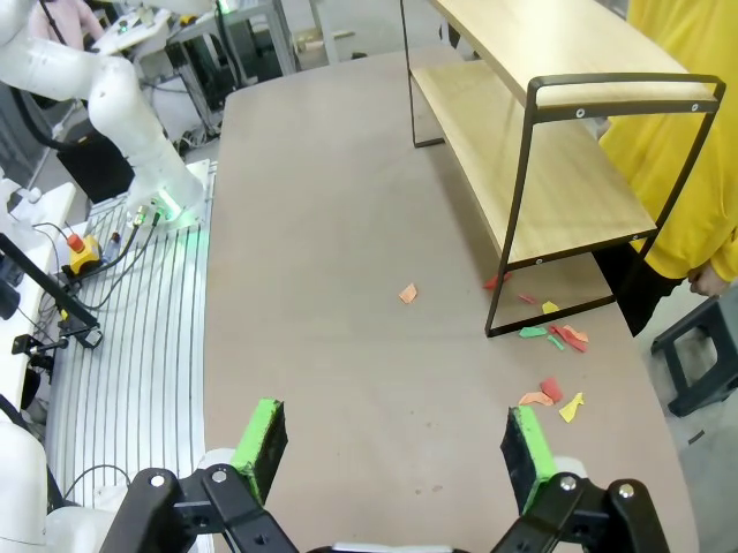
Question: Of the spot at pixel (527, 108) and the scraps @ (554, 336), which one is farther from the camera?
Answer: scraps @ (554, 336)

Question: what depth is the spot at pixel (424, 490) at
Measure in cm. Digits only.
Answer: 43.6

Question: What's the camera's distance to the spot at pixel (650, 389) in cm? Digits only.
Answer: 44.7

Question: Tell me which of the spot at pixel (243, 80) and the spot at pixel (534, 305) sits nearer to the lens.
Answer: spot at pixel (534, 305)

